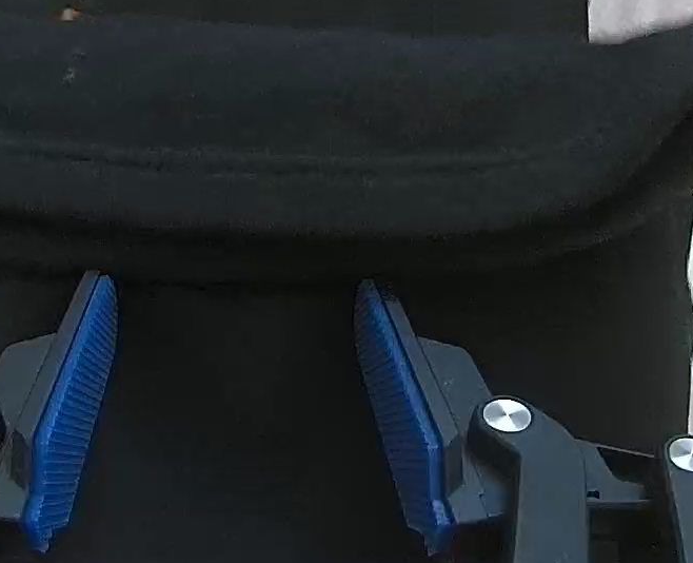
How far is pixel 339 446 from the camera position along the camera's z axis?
127 mm

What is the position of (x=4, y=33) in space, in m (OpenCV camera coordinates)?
(-0.086, -0.060, 0.137)

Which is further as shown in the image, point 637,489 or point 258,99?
point 258,99

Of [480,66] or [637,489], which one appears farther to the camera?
[480,66]

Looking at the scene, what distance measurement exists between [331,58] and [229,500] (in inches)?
3.73

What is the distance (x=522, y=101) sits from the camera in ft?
0.415

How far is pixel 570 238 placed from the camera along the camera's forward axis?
127 mm

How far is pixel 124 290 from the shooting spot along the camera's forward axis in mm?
130

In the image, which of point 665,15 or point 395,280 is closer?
point 395,280

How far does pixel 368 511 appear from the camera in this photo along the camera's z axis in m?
0.123

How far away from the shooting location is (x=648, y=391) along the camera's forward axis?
5.21 inches

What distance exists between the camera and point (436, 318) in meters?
0.134

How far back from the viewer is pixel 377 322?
11.2 cm

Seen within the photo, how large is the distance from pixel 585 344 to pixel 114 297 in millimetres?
99

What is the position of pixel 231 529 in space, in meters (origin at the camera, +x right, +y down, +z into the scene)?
(-0.020, 0.050, 0.120)

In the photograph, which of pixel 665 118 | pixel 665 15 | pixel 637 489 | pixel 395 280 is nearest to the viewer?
pixel 637 489

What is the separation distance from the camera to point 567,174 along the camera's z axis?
0.119m

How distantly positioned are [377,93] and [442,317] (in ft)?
0.160

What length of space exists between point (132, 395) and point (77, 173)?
47mm

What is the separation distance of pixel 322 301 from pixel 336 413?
23 mm

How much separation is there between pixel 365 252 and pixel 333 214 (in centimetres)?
1.0

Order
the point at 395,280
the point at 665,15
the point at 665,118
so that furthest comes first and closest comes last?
the point at 665,15 > the point at 395,280 > the point at 665,118

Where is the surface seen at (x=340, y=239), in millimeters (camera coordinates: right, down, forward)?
(-1, -8, 123)
